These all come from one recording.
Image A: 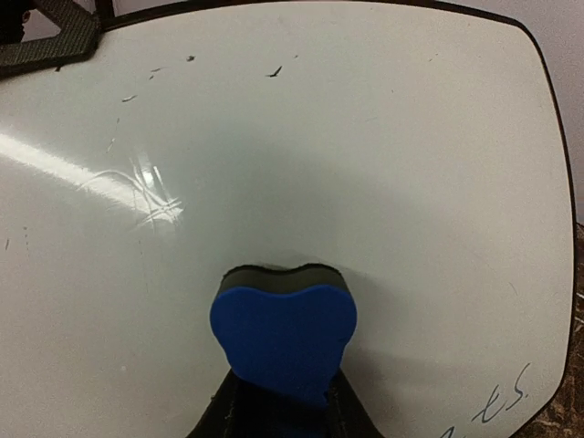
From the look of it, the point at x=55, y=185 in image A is 88 mm from the camera.
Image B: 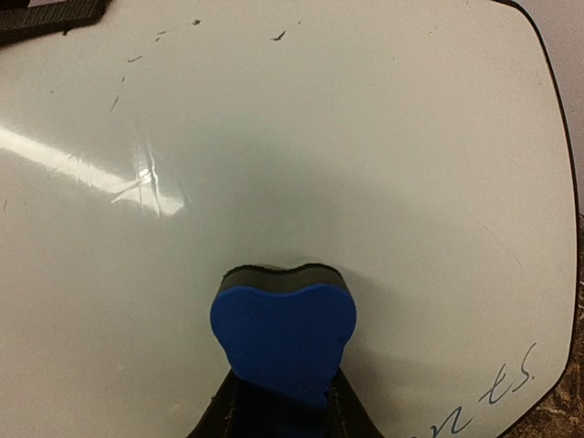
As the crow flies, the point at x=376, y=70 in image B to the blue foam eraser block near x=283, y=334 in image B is 102 mm.
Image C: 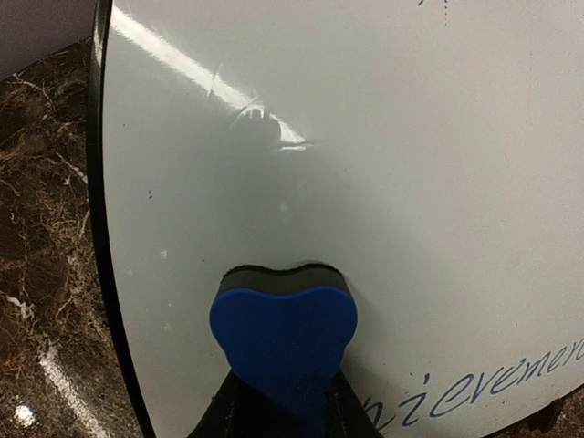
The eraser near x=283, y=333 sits 78 mm from the camera.
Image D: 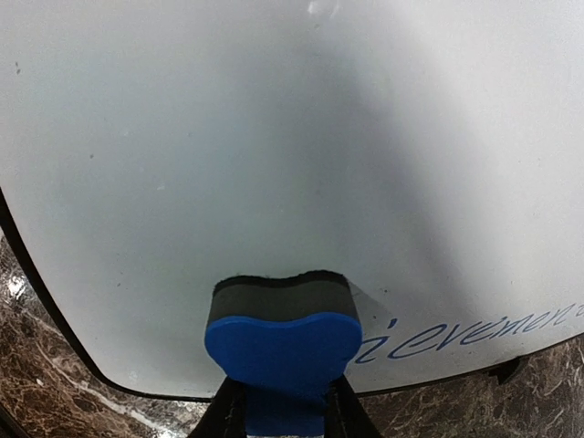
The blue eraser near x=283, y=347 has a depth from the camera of 76 mm.
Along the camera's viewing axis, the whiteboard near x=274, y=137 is 60 mm out.
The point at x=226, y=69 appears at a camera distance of 51 mm.
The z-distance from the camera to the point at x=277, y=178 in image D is 65 mm.
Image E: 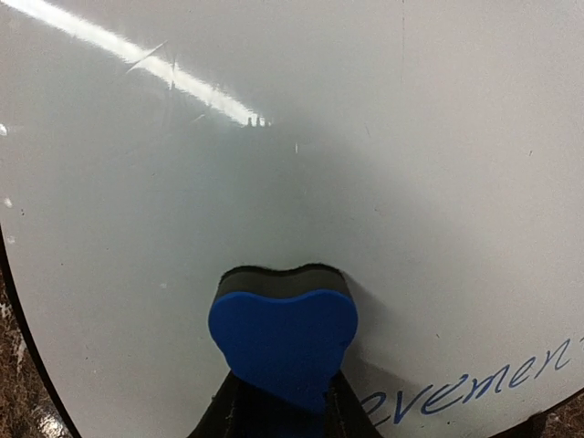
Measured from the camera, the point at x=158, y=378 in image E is 104 mm away.
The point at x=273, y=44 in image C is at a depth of 84 mm.
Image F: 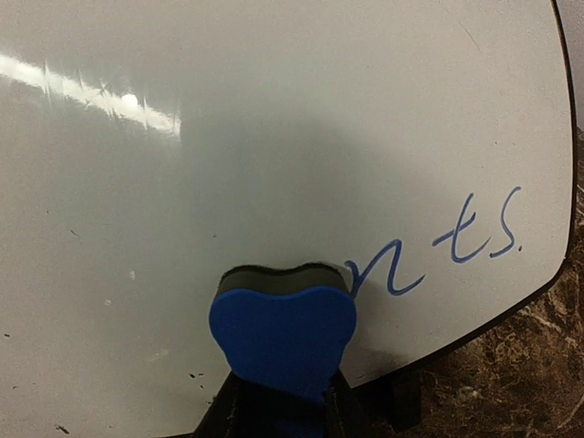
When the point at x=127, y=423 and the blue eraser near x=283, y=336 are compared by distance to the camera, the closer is the blue eraser near x=283, y=336.
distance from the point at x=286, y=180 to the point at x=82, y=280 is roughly 73 mm
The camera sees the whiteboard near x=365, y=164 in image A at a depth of 113 mm.
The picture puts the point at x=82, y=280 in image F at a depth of 86 mm.
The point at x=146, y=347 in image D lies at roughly 103 mm from the camera.
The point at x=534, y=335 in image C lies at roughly 123 mm from the camera.
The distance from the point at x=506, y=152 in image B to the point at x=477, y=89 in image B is 36 mm.
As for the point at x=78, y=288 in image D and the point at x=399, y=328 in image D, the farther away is the point at x=399, y=328 in image D.
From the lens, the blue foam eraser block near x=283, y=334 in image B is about 78 mm away.
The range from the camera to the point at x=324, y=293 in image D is 79 mm.
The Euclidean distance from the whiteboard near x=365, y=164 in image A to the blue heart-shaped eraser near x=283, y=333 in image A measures 68 mm.
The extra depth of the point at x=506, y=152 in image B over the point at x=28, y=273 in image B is 42 mm.
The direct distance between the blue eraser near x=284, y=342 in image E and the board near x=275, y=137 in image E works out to 57 mm.
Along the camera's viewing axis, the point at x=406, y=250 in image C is 102 mm out.
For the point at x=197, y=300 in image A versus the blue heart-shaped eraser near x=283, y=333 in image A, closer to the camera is the blue heart-shaped eraser near x=283, y=333 in image A.
